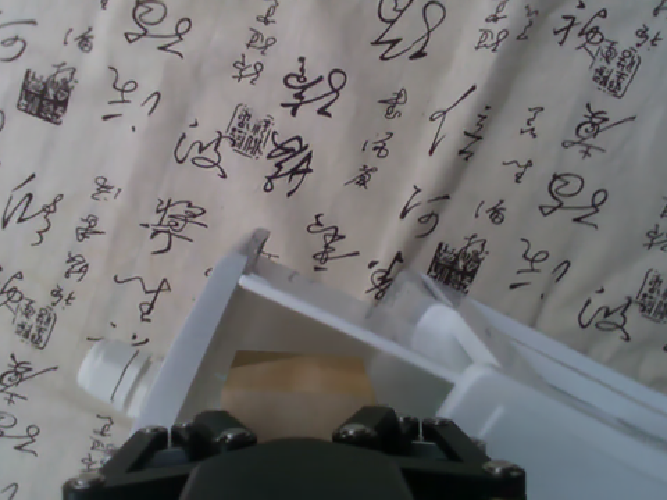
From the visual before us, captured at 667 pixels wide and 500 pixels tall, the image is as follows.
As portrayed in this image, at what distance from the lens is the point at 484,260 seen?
0.436 m

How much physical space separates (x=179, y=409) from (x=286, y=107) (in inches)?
9.04

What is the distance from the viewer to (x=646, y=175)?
0.429 meters

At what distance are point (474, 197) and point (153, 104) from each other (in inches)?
8.83

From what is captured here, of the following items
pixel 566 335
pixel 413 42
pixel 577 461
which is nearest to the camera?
pixel 577 461

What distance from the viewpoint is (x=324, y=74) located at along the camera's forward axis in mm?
411

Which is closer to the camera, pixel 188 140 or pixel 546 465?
pixel 546 465

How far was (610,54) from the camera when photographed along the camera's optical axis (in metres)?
0.415

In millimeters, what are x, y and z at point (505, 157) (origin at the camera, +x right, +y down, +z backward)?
(114, -62, -425)

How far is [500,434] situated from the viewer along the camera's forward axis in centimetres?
24.1

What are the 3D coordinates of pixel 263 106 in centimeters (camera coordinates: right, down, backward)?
(-4.7, -9.6, -41.7)

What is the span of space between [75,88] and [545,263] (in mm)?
337

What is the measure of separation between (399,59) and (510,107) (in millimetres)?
80

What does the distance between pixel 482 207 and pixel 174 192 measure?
0.210 meters

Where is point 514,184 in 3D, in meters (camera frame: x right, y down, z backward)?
(0.122, -0.044, -0.428)

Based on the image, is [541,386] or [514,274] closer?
[541,386]

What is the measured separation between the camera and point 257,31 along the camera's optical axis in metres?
0.408

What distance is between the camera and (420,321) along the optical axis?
1.126 ft

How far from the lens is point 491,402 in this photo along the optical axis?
24.1 cm

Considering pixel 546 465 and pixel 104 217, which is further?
pixel 104 217

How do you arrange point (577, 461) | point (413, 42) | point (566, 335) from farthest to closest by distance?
point (566, 335) > point (413, 42) > point (577, 461)

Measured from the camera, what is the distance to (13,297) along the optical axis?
0.433 metres

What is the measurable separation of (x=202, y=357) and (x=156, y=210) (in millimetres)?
198
